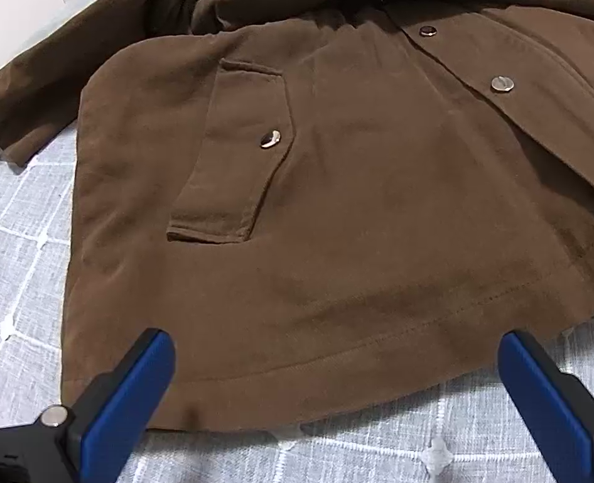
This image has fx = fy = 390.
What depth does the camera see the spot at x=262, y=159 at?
22.5 cm from the camera.
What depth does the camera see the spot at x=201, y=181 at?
22.5 cm from the camera.
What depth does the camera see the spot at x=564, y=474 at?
6.0 cm from the camera.
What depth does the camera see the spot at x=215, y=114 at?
25.1 cm from the camera.
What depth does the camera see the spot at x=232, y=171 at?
22.4 cm from the camera.
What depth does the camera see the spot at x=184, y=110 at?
25.7 cm from the camera.
